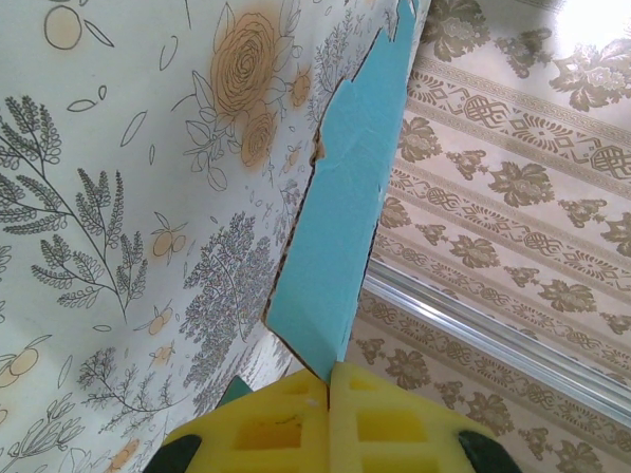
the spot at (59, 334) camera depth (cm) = 13.7
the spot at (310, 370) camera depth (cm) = 8.6
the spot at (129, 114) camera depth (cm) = 12.0
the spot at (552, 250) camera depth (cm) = 50.9
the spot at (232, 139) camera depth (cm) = 17.7
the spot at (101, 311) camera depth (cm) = 15.2
